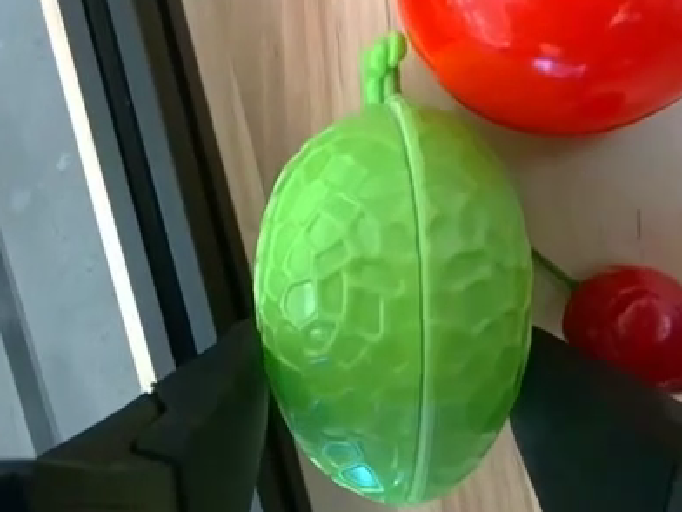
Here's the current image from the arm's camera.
### How far should the hand move laterally to line up with the red tomato seen at 575,23? Answer in m. Just the number. Use signs: + is right.
0.021

### Would you say the bumpy green egg-shaped toy fruit is less than 0.02 metres from the gripper's fingertips?
no

### What's the image-vertical offset of the red tomato seen at 575,23 from the gripper's line in the wrist camera? Answer in m. Just the number. Positive means up.
0.058

